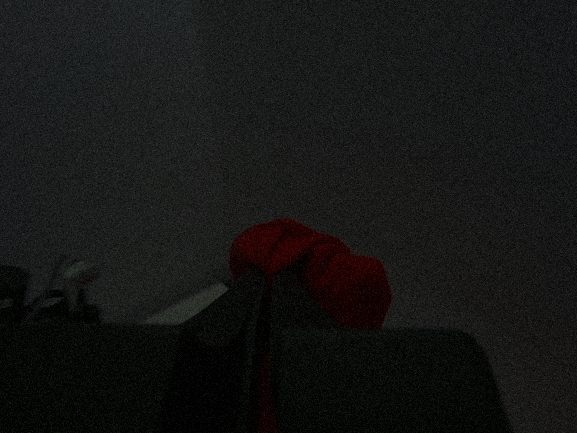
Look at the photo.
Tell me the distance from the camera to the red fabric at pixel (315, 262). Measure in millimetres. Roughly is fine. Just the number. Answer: 129
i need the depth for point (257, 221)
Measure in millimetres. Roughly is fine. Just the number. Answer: 981
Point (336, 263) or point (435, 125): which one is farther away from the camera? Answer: point (435, 125)
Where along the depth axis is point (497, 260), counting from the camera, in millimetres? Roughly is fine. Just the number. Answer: 497
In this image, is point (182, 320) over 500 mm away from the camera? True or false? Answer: True.
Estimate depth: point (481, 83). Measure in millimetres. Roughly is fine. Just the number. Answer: 434
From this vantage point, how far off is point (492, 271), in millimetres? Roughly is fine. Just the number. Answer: 508
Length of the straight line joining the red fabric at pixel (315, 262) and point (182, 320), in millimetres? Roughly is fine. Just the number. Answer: 970
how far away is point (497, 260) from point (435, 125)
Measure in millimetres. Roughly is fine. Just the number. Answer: 210
